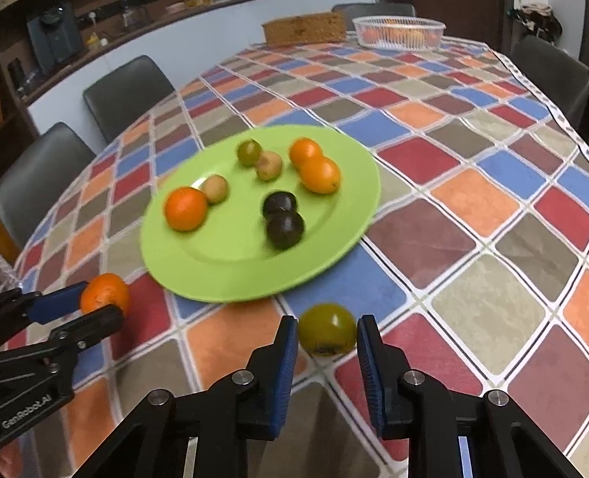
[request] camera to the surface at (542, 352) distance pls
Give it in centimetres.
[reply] Roughly 12 centimetres
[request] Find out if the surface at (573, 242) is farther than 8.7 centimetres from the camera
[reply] Yep
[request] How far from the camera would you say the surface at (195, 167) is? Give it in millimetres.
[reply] Roughly 295 millimetres
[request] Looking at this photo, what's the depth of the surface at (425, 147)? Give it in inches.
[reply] Roughly 11 inches
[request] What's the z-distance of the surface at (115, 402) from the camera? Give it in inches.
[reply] Roughly 6 inches
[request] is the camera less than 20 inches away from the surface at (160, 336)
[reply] Yep
